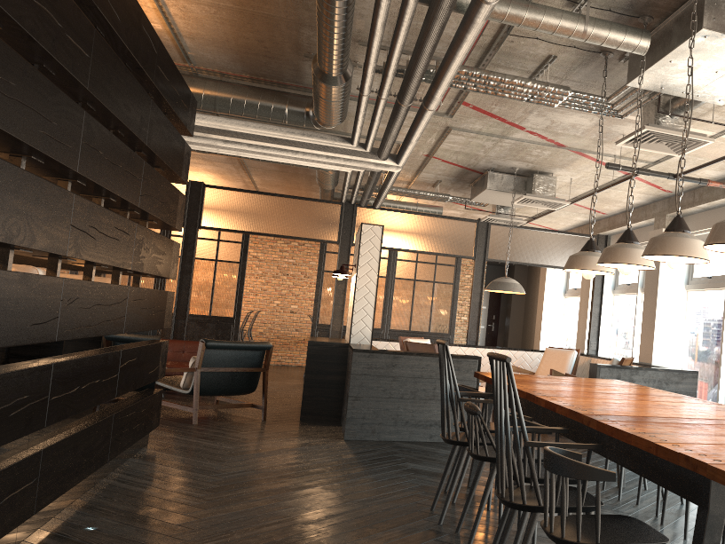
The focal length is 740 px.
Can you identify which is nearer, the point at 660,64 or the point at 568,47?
the point at 660,64

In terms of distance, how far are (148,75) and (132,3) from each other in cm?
57

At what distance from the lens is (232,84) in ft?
22.8

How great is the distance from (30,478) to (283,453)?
2.69m

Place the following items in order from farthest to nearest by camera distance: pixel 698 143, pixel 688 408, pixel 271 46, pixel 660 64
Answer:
pixel 271 46
pixel 698 143
pixel 660 64
pixel 688 408

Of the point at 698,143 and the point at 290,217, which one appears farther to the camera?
the point at 290,217

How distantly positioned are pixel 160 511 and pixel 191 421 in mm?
3417

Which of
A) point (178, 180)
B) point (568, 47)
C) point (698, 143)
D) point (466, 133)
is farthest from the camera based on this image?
point (466, 133)

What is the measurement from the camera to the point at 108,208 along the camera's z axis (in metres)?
5.44

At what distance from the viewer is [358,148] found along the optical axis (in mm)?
7540

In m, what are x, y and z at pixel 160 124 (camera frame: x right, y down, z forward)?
(-1.24, -0.95, 5.51)

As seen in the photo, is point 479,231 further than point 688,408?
Yes

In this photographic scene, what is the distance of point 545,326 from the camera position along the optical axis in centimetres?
1501

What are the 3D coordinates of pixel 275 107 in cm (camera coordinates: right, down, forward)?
(-69, -140, 694)

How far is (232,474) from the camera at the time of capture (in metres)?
5.47

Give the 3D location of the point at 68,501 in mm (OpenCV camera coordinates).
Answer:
(-1479, 1233, 4606)

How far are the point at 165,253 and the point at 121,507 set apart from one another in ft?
6.86

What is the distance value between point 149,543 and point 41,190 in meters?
1.66

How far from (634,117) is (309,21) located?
2.80 metres

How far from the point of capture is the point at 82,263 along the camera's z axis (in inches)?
183

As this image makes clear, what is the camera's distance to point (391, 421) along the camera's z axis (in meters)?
7.04

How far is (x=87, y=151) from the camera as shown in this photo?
4082 millimetres

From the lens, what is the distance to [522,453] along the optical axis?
12.9ft
